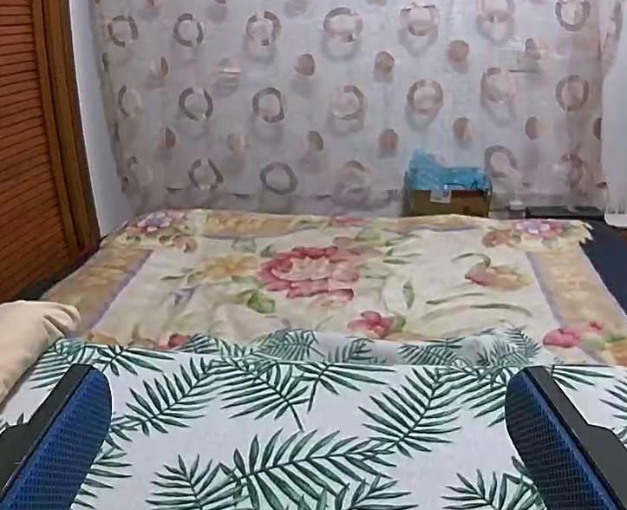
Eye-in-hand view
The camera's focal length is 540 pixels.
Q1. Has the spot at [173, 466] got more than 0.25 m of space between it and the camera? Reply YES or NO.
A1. YES

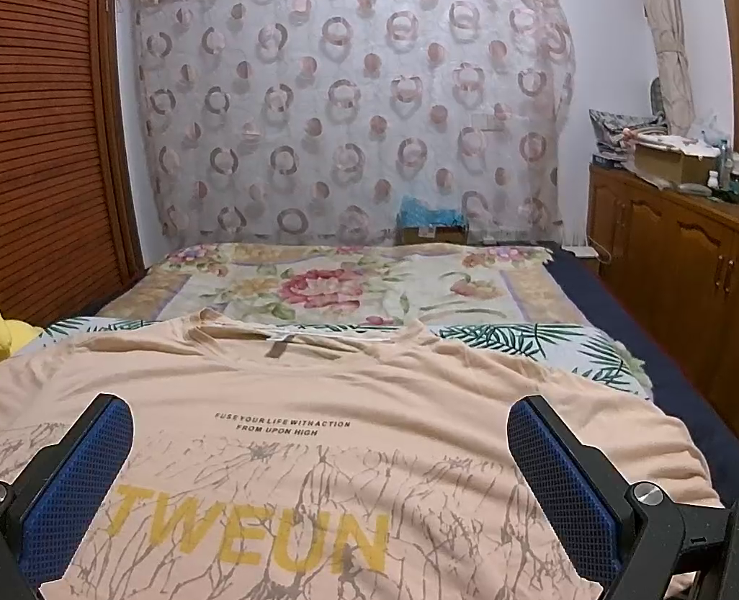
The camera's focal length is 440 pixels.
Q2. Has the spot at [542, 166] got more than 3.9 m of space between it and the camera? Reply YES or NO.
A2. NO

